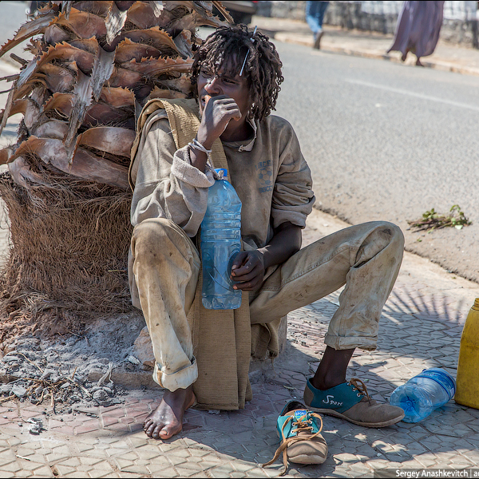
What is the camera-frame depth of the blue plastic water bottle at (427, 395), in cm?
250.8
